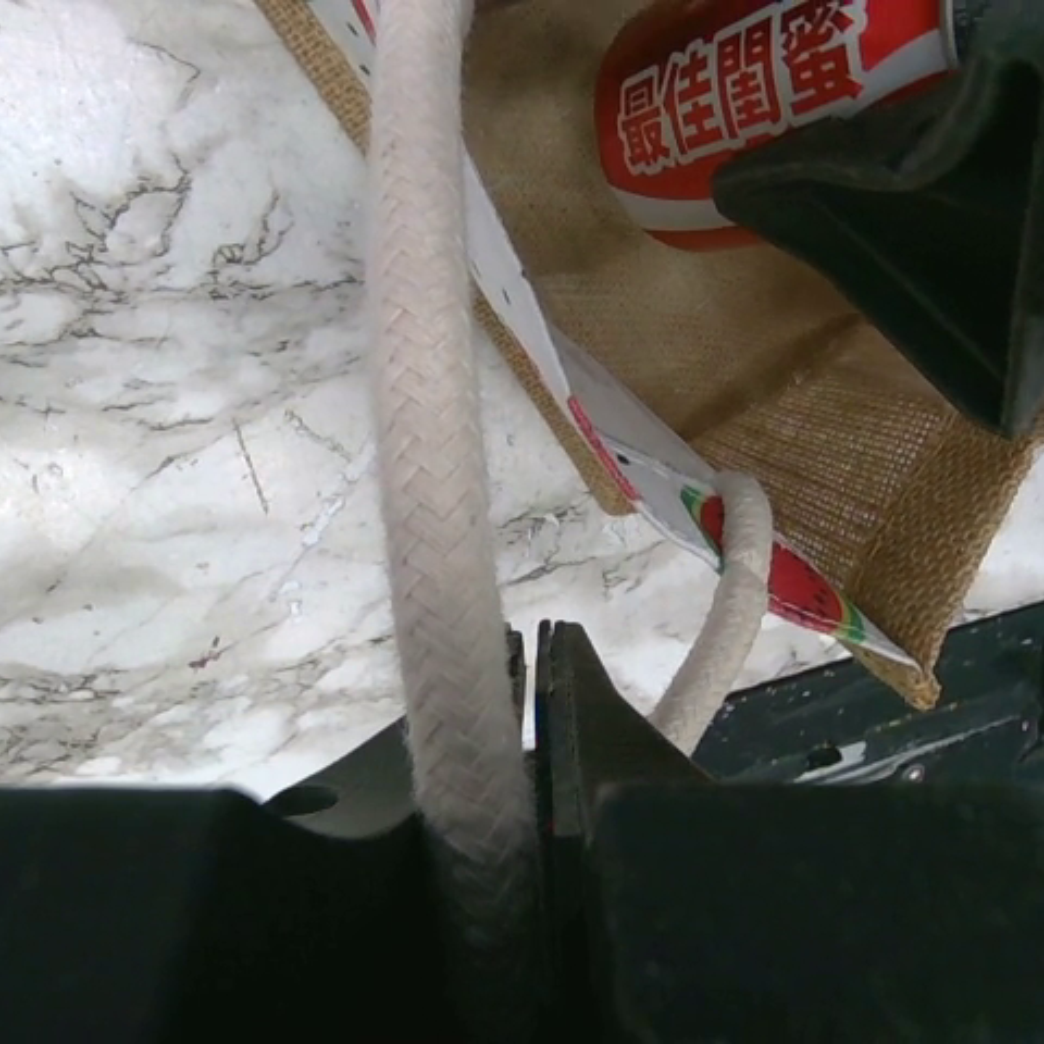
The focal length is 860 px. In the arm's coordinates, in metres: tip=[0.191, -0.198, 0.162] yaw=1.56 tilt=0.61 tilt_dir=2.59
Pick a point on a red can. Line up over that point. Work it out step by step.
Red can: pixel (703, 77)
Spot straight below the gripper: (395, 438)
Gap right in the image ≈ 0.060 m
Gap up in the image ≈ 0.098 m
Image right, in the arm's axes = (cos(yaw), sin(yaw)) = (cos(1.56), sin(1.56)) = (0.011, 1.000)
Image up, in the arm's axes = (-sin(yaw), cos(yaw)) = (-1.000, 0.011)
Move = gap right * image right + gap up * image up = 0.060 * (0.011, 1.000) + 0.098 * (-1.000, 0.011) = (-0.097, 0.061) m
Target = tip + move = (0.191, -0.198) + (-0.097, 0.061) = (0.094, -0.137) m
Length of the move = sqrt((-0.097)^2 + 0.061^2) = 0.115 m
Already lined up (within 0.02 m)? 0.115 >= 0.02, so no
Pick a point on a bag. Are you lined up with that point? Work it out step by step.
Bag: pixel (668, 364)
Spot straight below the gripper: (395, 438)
Gap right in the image ≈ 0.096 m
Gap up in the image ≈ 0.019 m
Image right, in the arm's axes = (cos(yaw), sin(yaw)) = (cos(1.56), sin(1.56)) = (0.011, 1.000)
Image up, in the arm's axes = (-sin(yaw), cos(yaw)) = (-1.000, 0.011)
Move = gap right * image right + gap up * image up = 0.096 * (0.011, 1.000) + 0.019 * (-1.000, 0.011) = (-0.018, 0.096) m
Target = tip + move = (0.191, -0.198) + (-0.018, 0.096) = (0.173, -0.102) m
Length of the move = sqrt((-0.018)^2 + 0.096^2) = 0.098 m
Lined up (within 0.02 m)? 0.098 >= 0.02, so no
